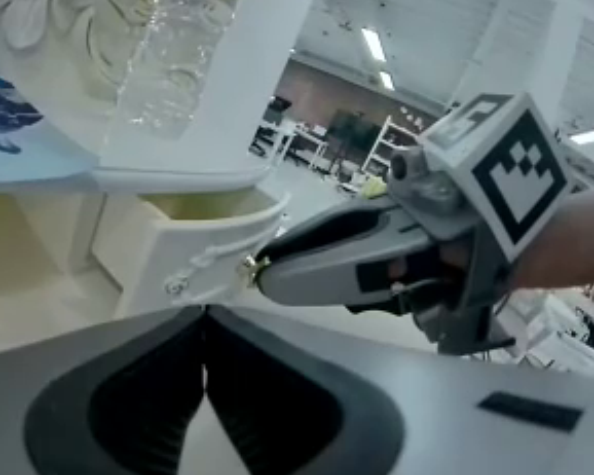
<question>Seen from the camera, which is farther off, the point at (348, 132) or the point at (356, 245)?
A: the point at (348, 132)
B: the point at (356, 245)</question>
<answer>A</answer>
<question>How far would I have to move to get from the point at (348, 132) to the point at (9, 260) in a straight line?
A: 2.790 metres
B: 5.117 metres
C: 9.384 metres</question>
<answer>B</answer>
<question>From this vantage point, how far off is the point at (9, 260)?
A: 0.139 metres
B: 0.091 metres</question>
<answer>A</answer>
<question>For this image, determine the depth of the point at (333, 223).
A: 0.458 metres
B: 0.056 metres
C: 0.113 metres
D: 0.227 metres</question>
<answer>D</answer>
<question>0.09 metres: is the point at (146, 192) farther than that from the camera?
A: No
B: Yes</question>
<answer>B</answer>
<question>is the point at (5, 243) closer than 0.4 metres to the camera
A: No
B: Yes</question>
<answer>B</answer>
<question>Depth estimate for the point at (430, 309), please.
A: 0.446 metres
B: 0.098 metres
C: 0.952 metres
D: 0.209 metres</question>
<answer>D</answer>
